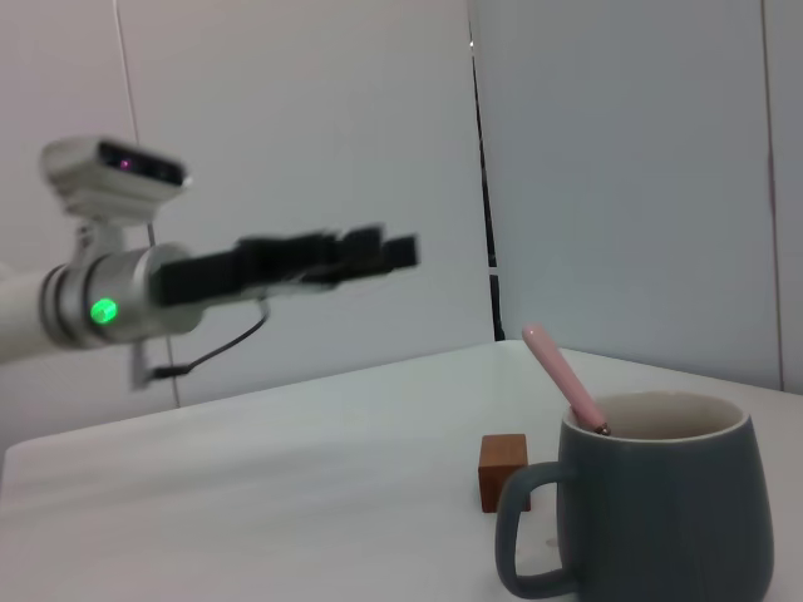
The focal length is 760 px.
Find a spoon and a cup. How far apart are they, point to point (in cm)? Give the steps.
Spoon: pixel (558, 369), depth ≈ 37.1 cm
Cup: pixel (665, 519), depth ≈ 31.0 cm
Offset across the image ≈ 6.3 cm
Depth offset = 37.1 - 31.0 = 6.1 cm
Distance = √(offset across the image² + depth offset²) = √(6.3² + 6.1²) = 8.8 cm
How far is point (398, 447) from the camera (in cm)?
61.2
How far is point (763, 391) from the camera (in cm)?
66.7
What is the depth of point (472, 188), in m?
0.951
